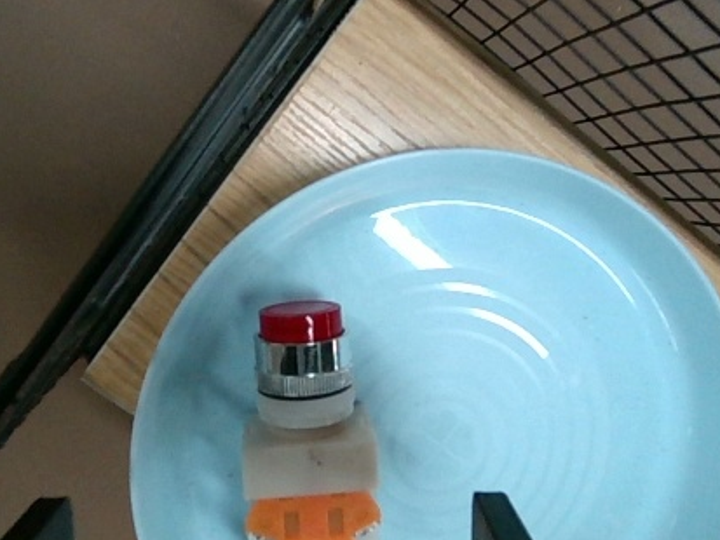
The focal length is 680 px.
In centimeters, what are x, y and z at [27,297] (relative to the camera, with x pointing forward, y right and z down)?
(34.9, -17.8, 1.4)

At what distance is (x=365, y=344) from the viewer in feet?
0.681

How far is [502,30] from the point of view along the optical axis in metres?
0.353

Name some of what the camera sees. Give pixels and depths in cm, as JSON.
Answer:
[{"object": "pale blue plate", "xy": [576, 406], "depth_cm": 22.1}, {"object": "red button", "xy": [305, 439], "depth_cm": 18.0}, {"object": "wooden tray", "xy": [340, 91], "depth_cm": 20.2}]

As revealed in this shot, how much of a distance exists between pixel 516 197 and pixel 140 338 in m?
0.120

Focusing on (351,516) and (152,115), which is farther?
(152,115)

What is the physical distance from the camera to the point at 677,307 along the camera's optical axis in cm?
20.9

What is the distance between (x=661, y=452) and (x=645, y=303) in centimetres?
5.1

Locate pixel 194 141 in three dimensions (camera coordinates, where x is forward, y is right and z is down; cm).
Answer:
(11.1, -2.8, -2.1)

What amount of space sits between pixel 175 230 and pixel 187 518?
8.7 centimetres

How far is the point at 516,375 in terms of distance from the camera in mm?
216

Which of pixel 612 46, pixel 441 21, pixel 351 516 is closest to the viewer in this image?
pixel 351 516

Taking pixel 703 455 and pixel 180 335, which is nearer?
pixel 180 335

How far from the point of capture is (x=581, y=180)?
0.191 meters

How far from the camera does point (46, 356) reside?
0.113 meters

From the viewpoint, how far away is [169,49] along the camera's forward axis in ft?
1.118

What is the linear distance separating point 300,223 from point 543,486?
0.385 ft

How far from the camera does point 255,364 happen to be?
18.4cm
